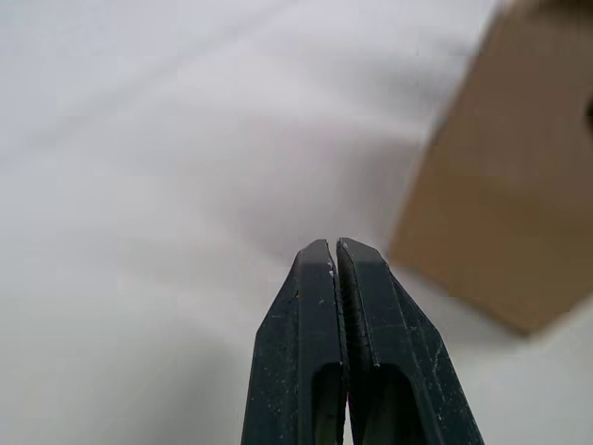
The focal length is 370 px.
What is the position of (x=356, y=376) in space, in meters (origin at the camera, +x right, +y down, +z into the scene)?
(0.010, 0.026, 0.063)

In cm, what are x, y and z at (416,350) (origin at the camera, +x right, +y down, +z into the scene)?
(2.0, 2.1, 6.1)

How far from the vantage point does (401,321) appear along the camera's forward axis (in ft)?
0.208

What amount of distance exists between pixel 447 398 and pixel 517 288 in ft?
0.227

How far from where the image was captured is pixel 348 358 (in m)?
0.065

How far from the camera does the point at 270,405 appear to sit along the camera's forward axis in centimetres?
5.5

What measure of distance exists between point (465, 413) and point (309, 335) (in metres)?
0.026

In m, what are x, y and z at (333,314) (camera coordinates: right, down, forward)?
(0.006, 0.016, 0.065)

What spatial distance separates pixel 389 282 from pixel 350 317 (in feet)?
0.033

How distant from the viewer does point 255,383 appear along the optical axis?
0.189 ft

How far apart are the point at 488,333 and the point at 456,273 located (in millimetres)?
27

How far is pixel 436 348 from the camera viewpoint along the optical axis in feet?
0.203

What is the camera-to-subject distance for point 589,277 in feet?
0.309

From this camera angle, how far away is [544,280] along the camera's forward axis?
0.102 m

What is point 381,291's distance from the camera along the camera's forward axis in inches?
2.71

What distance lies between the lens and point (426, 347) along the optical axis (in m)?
0.062

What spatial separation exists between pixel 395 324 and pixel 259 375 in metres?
0.024
